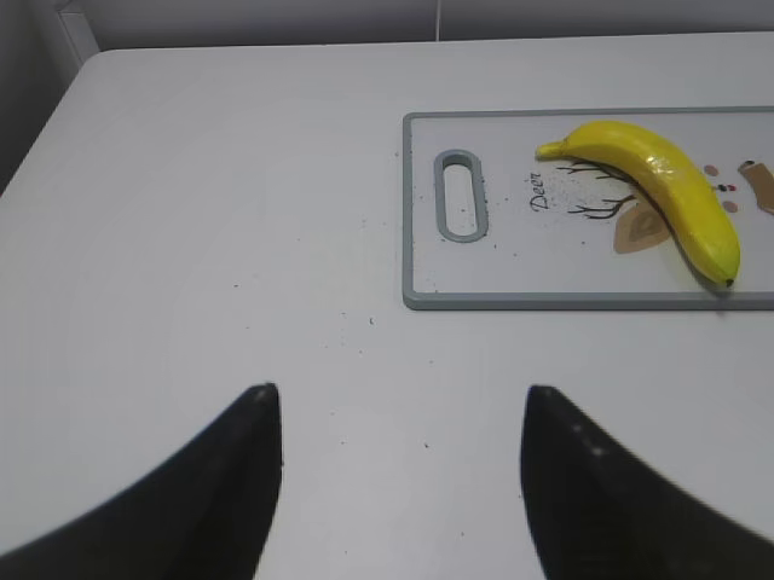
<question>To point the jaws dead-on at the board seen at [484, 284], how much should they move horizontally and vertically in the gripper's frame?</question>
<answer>It's 64 mm to the right and 85 mm down.</answer>
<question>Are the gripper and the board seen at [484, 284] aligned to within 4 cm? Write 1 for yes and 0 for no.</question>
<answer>0</answer>
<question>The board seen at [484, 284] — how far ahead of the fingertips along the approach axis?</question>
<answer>294 mm from the fingertips.</answer>
